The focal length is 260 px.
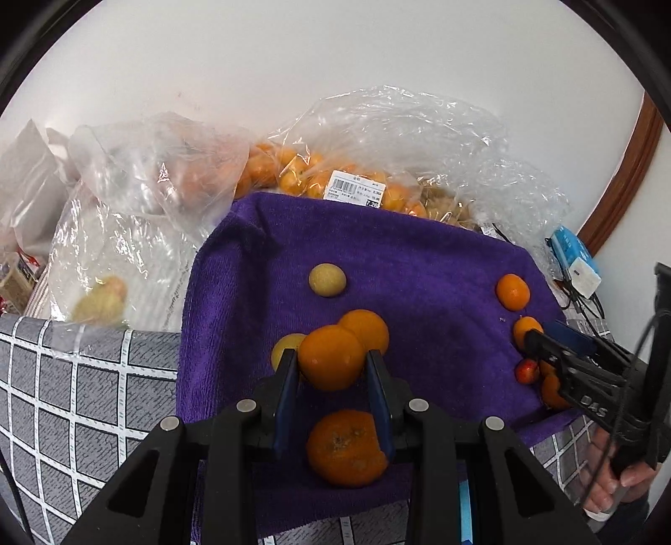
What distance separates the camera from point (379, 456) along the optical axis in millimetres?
96

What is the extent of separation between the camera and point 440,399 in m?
0.15

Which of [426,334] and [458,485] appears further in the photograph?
[426,334]

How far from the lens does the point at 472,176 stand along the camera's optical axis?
279mm

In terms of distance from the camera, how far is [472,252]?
0.24 metres

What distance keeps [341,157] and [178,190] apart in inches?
6.77

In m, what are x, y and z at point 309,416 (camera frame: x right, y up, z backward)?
(-0.012, -0.068, -0.129)

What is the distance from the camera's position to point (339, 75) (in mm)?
233

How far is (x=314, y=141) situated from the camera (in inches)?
9.56

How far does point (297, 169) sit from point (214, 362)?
0.21 meters

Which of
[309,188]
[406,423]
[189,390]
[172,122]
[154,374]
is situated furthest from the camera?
[309,188]

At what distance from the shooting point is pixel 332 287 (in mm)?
172

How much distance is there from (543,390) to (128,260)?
1.192 feet

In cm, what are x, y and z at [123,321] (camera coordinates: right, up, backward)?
(-14.1, -2.0, -13.2)

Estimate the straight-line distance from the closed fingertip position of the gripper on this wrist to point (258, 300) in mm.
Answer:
62

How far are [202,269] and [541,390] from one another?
0.28 metres

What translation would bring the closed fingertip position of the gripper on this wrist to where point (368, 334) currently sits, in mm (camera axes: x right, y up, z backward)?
(21, 11, -11)

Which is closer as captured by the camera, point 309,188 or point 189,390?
point 189,390

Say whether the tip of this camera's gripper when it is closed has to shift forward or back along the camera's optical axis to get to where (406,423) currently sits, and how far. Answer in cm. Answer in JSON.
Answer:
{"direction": "back", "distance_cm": 5.8}

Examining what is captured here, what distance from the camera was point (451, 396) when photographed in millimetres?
155

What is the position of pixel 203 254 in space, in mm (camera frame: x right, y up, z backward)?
(-72, 21, -131)

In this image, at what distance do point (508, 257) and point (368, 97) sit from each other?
242 mm

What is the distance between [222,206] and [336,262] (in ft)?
0.33

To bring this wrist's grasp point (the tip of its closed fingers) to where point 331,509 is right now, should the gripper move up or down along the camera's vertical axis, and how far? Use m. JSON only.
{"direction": "down", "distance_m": 0.053}

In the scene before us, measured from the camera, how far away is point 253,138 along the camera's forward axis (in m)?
0.27

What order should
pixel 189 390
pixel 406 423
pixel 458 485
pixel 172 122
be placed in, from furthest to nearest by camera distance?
1. pixel 172 122
2. pixel 189 390
3. pixel 406 423
4. pixel 458 485

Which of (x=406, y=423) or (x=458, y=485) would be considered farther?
(x=406, y=423)
